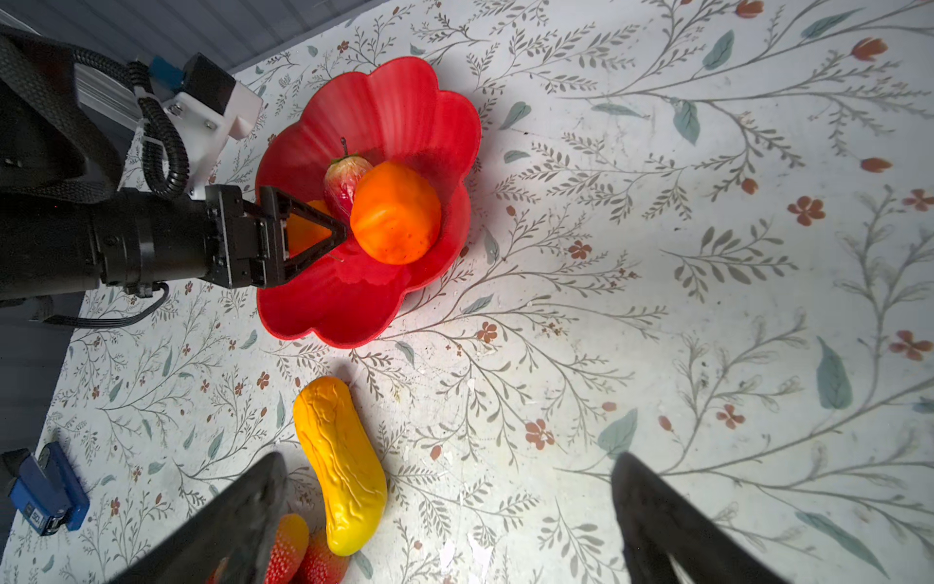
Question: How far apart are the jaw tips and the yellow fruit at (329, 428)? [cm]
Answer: 18.4 centimeters

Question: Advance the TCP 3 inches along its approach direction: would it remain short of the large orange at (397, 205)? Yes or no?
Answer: yes

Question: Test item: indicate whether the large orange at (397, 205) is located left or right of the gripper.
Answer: left

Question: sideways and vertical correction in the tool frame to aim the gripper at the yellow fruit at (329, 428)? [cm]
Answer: left by 8.9 centimeters / down by 11.4 centimeters

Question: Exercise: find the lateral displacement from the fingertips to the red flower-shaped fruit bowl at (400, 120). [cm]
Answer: left by 4.4 centimeters

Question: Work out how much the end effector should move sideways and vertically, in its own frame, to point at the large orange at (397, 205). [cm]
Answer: left by 3.5 centimeters / up by 2.9 centimeters

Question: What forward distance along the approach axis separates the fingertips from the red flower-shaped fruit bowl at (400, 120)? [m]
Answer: 0.291 meters

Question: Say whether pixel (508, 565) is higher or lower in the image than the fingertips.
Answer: lower

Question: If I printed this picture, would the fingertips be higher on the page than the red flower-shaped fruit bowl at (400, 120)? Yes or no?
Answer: no

